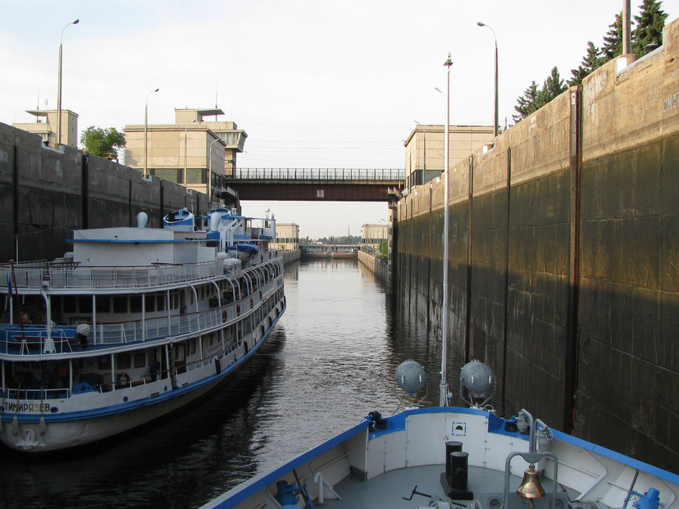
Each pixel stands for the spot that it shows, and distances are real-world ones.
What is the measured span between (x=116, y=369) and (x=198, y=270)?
5.72 meters

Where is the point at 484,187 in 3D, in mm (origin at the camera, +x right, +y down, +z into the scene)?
(7033, -3265, 30632)

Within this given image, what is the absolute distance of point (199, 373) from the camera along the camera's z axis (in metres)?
23.8

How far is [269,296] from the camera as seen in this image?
40879 millimetres

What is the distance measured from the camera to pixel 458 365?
109 ft

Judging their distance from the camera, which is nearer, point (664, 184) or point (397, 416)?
point (397, 416)

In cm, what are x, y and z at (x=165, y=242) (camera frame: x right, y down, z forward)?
(-684, -48, 2422)

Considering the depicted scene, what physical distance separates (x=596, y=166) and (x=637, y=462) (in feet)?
32.3

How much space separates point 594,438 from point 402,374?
6.74 metres

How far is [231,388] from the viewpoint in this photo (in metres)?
28.4

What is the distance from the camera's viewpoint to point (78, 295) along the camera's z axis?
834 inches

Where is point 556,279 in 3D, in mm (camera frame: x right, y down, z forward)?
(6461, 764, 18785)

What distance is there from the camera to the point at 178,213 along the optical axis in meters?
35.6

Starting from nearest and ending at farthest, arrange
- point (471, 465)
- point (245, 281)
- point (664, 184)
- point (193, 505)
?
point (471, 465), point (664, 184), point (193, 505), point (245, 281)

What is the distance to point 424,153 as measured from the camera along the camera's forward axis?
6772cm

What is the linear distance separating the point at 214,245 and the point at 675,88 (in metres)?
29.5

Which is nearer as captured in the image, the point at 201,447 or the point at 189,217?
the point at 201,447

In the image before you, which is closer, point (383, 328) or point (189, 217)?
point (189, 217)

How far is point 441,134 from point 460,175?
3693 centimetres

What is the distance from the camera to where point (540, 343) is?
1993 cm

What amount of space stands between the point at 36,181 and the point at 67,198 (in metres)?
4.08

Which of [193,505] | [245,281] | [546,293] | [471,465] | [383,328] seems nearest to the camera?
[471,465]

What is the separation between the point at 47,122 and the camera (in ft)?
240
